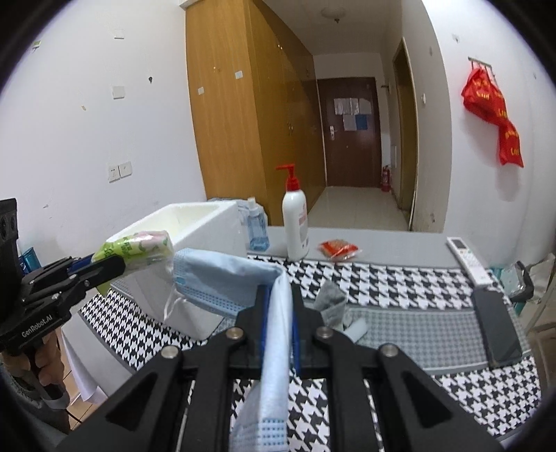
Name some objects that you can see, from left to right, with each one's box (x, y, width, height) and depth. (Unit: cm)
1. white foam box: [107, 201, 140, 121], 29.6 cm
2. wooden wardrobe: [186, 0, 139, 225], 120.3 cm
3. clear blue bottle: [247, 197, 23, 55], 49.9 cm
4. white pump bottle: [276, 164, 33, 97], 41.1 cm
5. gray cloth: [312, 280, 36, 48], 26.7 cm
6. red snack packet: [318, 239, 43, 21], 43.8 cm
7. red fire extinguisher: [381, 166, 10, 26], 326.0 cm

